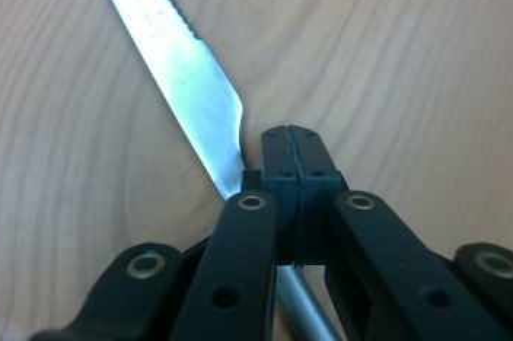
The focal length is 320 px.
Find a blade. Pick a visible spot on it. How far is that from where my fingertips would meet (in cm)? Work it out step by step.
Where the fingertips would meet: at (293, 171), depth: about 11.2 cm
Blade: at (193, 82), depth: about 10.8 cm
Ahead = object depth - fingertip depth = 10.8 - 11.2 = -0.4 cm
Right of the fingertips: about -3.5 cm
Down from the fingertips: about -3.1 cm
Total distance = sqrt(ahead^2 + right^2 + down^2) = sqrt((-0.4)^2 + (-3.5)^2 + (-3.1)^2) = 4.7 cm
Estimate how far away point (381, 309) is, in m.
0.05
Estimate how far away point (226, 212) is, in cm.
7.2
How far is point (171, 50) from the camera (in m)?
0.11
